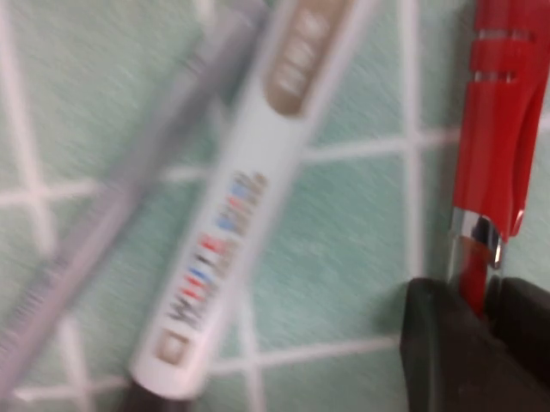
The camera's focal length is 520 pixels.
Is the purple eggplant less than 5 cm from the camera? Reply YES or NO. The camera can't see the purple eggplant from here.
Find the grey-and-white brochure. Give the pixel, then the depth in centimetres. I can't see the grey-and-white brochure here.
